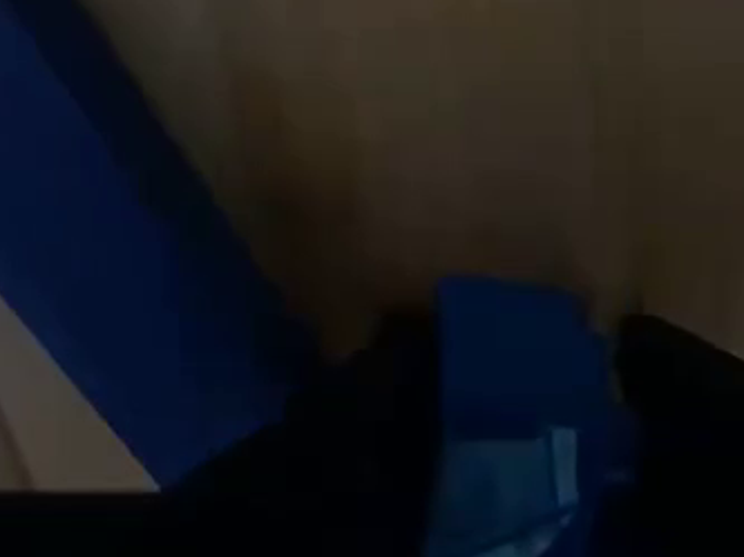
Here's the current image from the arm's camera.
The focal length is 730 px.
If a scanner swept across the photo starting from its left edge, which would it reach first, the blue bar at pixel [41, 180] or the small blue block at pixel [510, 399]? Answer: the blue bar
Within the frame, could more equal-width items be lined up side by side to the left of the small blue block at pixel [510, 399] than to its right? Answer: yes
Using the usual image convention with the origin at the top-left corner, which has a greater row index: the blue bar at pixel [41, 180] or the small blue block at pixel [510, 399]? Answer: the small blue block
